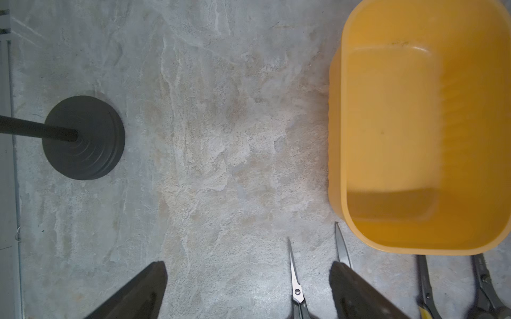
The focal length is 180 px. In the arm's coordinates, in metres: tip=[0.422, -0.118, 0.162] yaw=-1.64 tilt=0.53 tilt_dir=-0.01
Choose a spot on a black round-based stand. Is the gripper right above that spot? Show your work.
Black round-based stand: pixel (83, 138)
Going straight down, the gripper lands at: (253, 211)
Offset right in the image ≈ -0.222 m
Offset up in the image ≈ 0.094 m
Image right, in the arm's axes = (cos(yaw), sin(yaw)) = (cos(-1.64), sin(-1.64)) = (-0.069, -0.998)
Image up, in the arm's axes = (-sin(yaw), cos(yaw)) = (0.998, -0.069)
Move = offset right × image right + offset up × image up = -0.222 × (-0.069, -0.998) + 0.094 × (0.998, -0.069) = (0.109, 0.215) m
Goal = tip + move = (0.422, -0.118) + (0.109, 0.215) = (0.531, 0.097) m
Length of the move = √(0.109² + 0.215²) = 0.241 m
Lined up (within 0.02 m)? 0.241 ≥ 0.02, so no
